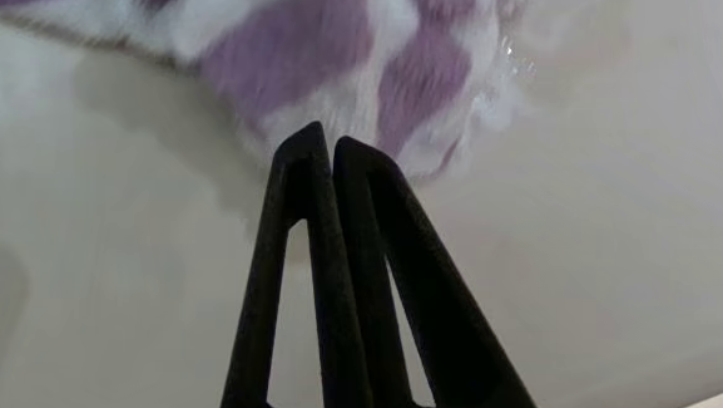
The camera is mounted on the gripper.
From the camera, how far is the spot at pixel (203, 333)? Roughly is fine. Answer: 10 inches.
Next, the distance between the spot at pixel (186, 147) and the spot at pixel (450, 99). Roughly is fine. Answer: 3 inches.
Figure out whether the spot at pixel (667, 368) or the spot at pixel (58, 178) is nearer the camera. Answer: The spot at pixel (58, 178).
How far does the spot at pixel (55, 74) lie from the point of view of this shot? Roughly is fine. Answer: 9 inches.
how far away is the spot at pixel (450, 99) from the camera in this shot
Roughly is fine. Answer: 9 inches.
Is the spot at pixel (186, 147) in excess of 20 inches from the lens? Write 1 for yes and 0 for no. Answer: 0
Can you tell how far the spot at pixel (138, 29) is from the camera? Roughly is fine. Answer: 9 inches.
